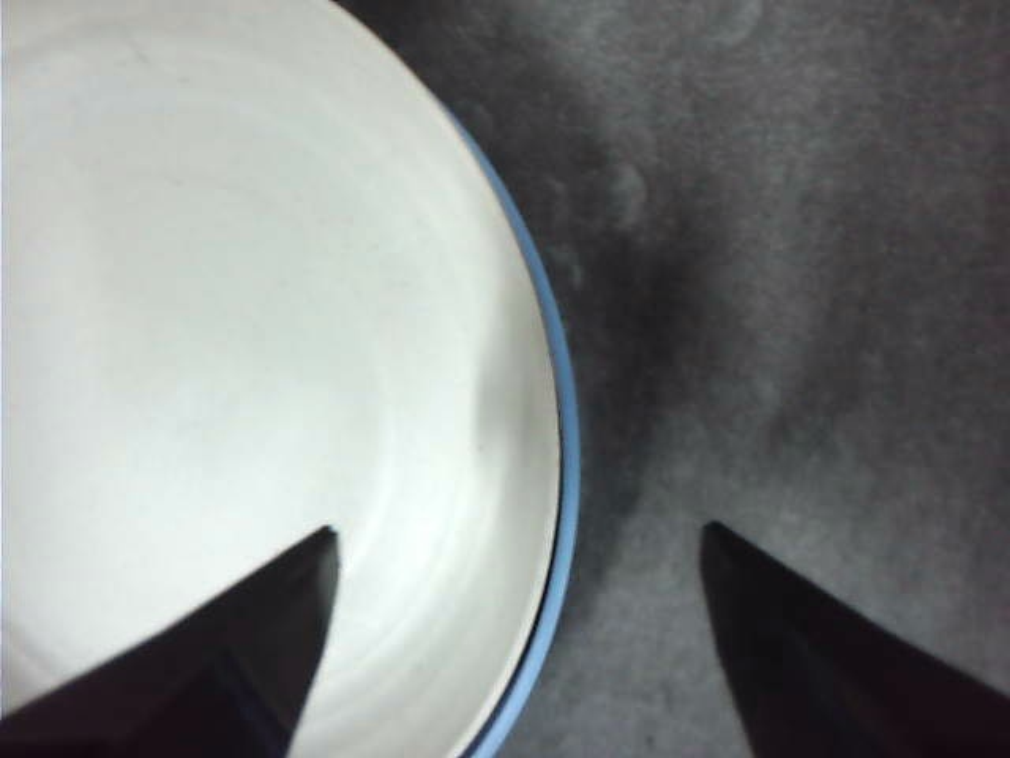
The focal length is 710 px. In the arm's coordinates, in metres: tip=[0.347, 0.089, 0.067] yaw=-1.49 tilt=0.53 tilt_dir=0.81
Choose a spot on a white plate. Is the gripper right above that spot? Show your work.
White plate: at (275, 335)
Spot straight below the gripper: (550, 532)
Error right in the image: about -0.078 m
Error up in the image: about 0.040 m
Image right, in the arm's axes = (cos(yaw), sin(yaw)) = (cos(-1.49), sin(-1.49)) = (0.081, -0.997)
Image up, in the arm's axes = (-sin(yaw), cos(yaw)) = (0.997, 0.081)
Move = error right * image right + error up * image up = -0.078 * (0.081, -0.997) + 0.040 * (0.997, 0.081) = (0.034, 0.081) m
New position = tip + move = (0.347, 0.089) + (0.034, 0.081) = (0.381, 0.170) m
Distance to move = sqrt(0.034^2 + 0.081^2) = 0.088 m
Lined up (within 0.02 m)? 0.088 >= 0.02, so no
